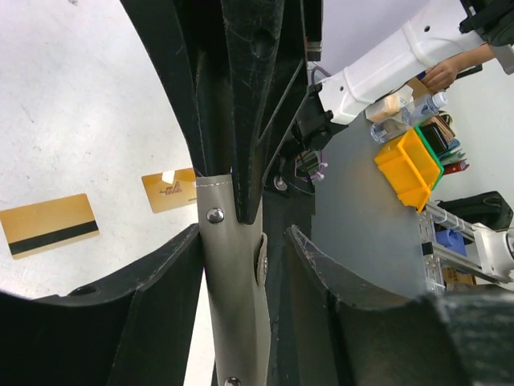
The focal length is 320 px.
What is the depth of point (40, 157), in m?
0.36
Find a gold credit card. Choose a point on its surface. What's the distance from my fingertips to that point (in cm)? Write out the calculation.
Where the fingertips would meet: at (244, 233), depth ≈ 14.9 cm
Gold credit card: at (36, 228), depth ≈ 33.7 cm
Ahead = object depth − fingertip depth = 33.7 − 14.9 = 18.8 cm
Right of the fingertips ≈ -23.1 cm
Down from the fingertips ≈ 1.8 cm
Distance = √(ahead² + right² + down²) = √(18.8² + (-23.1)² + 1.8²) = 29.8 cm
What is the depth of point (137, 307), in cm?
7.2
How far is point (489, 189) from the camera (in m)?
2.09
